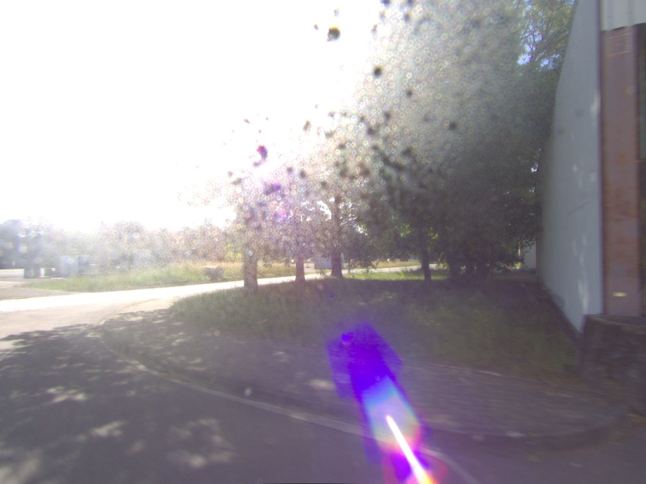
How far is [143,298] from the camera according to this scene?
1671 cm

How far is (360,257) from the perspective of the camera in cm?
2040

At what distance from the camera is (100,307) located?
13.3 metres

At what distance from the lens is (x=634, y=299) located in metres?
4.59

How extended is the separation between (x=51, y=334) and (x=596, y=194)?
1008 cm

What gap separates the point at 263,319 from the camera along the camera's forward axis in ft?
25.8

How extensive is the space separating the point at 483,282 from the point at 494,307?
26.6 ft

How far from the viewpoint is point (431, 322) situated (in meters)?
7.58

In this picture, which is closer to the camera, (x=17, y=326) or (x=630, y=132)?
(x=630, y=132)

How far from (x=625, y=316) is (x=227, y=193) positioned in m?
7.43

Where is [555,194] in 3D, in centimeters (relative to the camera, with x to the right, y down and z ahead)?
(587, -115, 1032)

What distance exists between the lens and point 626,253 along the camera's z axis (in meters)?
4.63

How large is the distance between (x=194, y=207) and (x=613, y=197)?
513 inches

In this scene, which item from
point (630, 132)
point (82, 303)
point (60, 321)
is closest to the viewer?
point (630, 132)

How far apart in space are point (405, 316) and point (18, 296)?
18.5 m

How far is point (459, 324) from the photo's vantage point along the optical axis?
776cm

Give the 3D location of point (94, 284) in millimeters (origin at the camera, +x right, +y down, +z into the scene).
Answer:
(-12852, 2323, 21717)

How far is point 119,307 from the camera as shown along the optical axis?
13323mm

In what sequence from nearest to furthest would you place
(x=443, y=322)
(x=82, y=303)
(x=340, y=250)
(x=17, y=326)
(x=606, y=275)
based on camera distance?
(x=606, y=275) → (x=443, y=322) → (x=17, y=326) → (x=82, y=303) → (x=340, y=250)

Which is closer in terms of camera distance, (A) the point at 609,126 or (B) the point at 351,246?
(A) the point at 609,126

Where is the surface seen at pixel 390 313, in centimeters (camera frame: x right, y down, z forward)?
(146, 151, 873)

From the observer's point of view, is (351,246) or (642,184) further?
(351,246)

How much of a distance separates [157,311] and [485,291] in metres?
11.3
